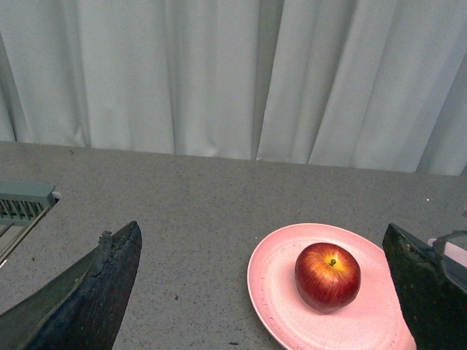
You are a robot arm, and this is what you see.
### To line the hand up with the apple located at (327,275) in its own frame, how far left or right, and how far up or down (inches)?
right: 4.0, down: 8.1

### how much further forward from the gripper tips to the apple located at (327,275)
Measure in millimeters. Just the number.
162

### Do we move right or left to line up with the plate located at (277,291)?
right

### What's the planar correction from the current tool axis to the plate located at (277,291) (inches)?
right: 2.0, down: 10.5

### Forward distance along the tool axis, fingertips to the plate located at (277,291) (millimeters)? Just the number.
191

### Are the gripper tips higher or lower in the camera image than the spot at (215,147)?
lower

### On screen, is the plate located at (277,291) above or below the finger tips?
below

